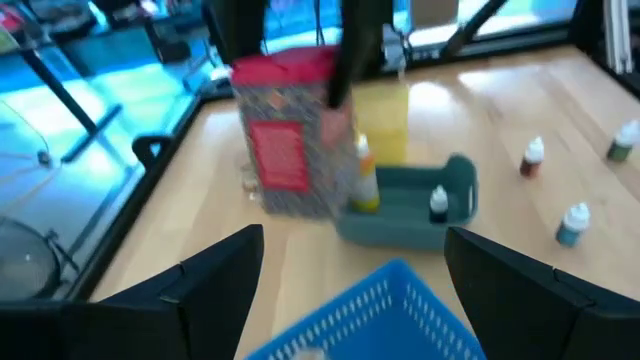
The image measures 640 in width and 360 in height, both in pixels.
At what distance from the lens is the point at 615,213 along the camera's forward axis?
32.6 cm

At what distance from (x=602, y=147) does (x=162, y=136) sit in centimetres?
65.0

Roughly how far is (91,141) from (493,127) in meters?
2.97

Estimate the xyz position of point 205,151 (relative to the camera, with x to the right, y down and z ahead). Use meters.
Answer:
(-0.206, -0.055, 0.565)

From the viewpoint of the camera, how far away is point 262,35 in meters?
0.17

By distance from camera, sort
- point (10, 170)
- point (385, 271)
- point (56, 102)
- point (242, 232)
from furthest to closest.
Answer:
point (56, 102) > point (10, 170) > point (385, 271) > point (242, 232)

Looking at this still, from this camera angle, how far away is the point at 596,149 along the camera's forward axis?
390 mm

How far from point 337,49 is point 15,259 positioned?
1677 millimetres

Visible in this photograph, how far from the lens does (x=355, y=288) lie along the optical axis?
0.27 m

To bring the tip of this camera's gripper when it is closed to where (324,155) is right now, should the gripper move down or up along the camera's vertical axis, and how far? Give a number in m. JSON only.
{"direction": "up", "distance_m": 0.033}

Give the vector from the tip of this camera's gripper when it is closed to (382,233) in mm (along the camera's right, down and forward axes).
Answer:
(50, 32, 217)

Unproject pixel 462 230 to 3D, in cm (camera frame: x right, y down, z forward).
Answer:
(4.4, 1.5, 10.2)

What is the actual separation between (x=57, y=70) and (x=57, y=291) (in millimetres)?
3111

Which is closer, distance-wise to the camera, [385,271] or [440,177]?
[385,271]

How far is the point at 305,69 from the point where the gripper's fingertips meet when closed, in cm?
7.8

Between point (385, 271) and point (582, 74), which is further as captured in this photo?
point (582, 74)

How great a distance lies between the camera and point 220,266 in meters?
0.07

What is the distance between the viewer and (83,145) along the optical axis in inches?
99.52

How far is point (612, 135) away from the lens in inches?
15.76

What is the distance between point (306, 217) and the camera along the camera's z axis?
17.7 centimetres

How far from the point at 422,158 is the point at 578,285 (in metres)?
0.39

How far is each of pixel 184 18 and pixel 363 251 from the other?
1780mm

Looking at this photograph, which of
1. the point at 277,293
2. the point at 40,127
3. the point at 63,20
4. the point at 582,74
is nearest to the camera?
the point at 277,293

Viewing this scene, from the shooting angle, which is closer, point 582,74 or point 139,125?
point 582,74

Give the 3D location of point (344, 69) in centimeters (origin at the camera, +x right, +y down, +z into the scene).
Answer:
(1.0, -5.2, 14.8)

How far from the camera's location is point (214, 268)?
0.07 meters

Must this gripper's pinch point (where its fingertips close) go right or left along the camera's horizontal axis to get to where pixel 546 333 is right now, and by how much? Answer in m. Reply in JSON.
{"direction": "right", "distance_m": 0.035}
